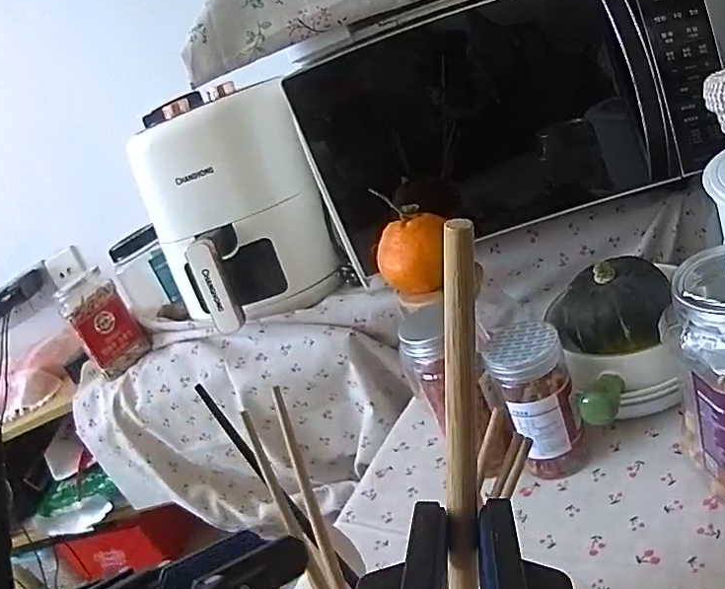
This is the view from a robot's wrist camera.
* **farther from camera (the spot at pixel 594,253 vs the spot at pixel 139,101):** spot at pixel 139,101
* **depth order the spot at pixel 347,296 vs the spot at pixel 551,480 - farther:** spot at pixel 347,296
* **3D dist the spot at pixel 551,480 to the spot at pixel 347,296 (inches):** 14.7
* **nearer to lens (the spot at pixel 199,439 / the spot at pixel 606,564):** spot at pixel 606,564
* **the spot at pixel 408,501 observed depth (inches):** 20.9
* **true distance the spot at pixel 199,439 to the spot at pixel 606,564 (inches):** 23.1
